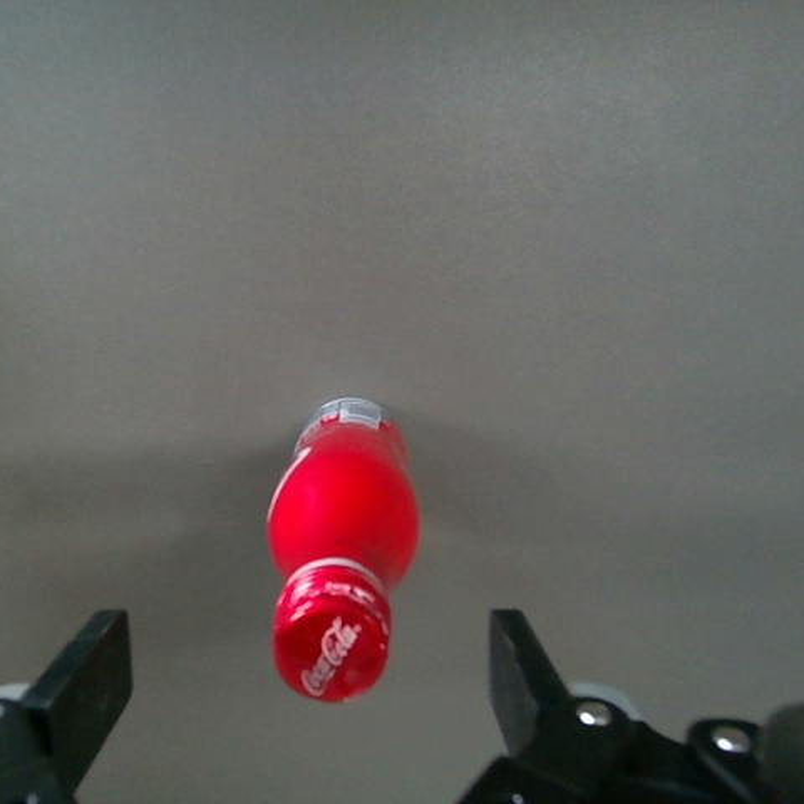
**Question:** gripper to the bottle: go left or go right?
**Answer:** right

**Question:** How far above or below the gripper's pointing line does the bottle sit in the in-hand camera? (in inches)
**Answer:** up by 0.7

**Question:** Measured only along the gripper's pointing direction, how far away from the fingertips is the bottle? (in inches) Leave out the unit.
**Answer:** 1.5

